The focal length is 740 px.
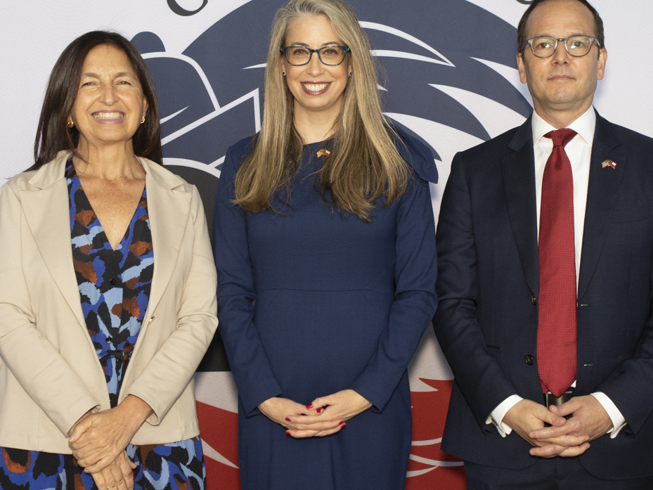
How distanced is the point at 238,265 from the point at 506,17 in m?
1.53

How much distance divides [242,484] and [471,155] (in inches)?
45.4

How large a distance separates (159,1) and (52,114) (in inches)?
35.9

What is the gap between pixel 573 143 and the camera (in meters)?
2.07

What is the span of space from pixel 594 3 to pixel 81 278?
2160mm

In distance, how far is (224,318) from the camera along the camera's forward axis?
80.5 inches

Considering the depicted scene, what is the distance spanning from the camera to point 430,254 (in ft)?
6.74

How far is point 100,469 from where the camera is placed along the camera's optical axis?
6.23 ft

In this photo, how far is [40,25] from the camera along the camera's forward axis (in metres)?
2.83

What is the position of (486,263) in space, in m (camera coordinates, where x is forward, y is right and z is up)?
(2.05, 0.44, -0.05)

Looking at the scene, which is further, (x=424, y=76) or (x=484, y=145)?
(x=424, y=76)

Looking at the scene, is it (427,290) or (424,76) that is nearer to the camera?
(427,290)

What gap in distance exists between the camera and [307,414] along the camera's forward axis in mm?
1936

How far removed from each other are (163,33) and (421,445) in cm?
188

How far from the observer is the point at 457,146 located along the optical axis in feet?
9.40

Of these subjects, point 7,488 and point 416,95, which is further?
point 416,95

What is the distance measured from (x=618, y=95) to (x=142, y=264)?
193cm

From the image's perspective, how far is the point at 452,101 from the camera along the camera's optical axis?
2.85m

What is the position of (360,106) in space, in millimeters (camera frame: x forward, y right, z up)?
(2084, 97, 393)

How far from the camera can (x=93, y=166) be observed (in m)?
2.18

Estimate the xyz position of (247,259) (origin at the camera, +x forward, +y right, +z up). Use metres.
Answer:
(2.13, -0.23, -0.04)
